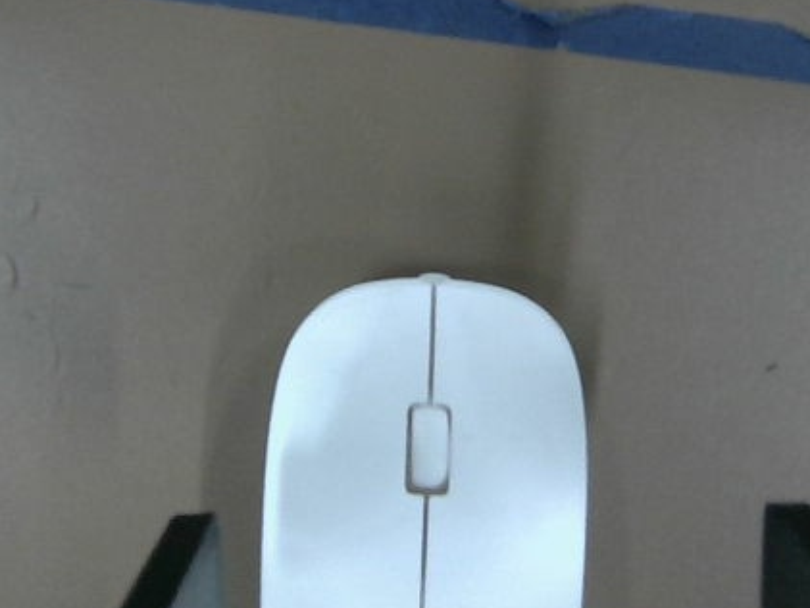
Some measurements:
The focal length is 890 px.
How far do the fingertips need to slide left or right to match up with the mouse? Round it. 1 cm to the left
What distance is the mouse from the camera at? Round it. ~16 cm
